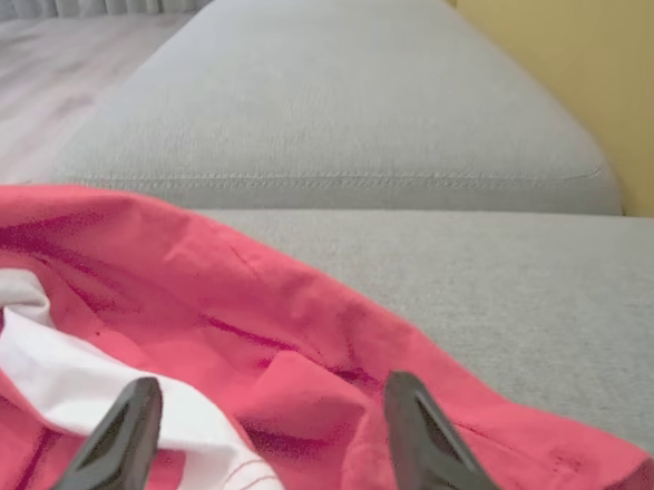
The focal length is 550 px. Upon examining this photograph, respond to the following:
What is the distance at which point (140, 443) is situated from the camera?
0.086 metres

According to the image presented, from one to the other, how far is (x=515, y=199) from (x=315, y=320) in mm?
366

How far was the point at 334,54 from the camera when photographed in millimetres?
735

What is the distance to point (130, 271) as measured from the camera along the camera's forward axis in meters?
0.192

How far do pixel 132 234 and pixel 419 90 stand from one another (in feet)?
1.588

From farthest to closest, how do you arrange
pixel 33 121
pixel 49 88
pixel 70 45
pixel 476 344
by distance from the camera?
pixel 70 45 > pixel 49 88 > pixel 33 121 > pixel 476 344

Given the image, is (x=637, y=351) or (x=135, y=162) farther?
(x=135, y=162)

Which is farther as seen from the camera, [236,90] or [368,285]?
[236,90]

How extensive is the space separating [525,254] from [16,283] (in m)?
0.244

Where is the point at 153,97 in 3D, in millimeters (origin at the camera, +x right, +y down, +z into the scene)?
(-189, -159, 618)

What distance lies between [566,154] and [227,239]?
0.436 meters

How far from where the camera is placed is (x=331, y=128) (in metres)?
0.545

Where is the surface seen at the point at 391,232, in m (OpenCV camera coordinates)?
(0.036, -0.006, 0.330)

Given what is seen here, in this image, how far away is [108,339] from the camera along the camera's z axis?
7.29 inches

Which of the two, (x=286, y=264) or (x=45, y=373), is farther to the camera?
(x=286, y=264)

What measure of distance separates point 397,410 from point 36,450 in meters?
0.126

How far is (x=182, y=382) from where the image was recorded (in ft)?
0.516

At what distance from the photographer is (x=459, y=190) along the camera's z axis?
0.508 m

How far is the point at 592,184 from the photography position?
531 mm

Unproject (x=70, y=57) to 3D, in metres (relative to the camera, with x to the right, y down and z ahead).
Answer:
(-1.124, -0.819, 2.476)

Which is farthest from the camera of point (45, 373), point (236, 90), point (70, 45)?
point (70, 45)

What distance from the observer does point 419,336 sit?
18.8cm

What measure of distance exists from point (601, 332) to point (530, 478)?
0.105m
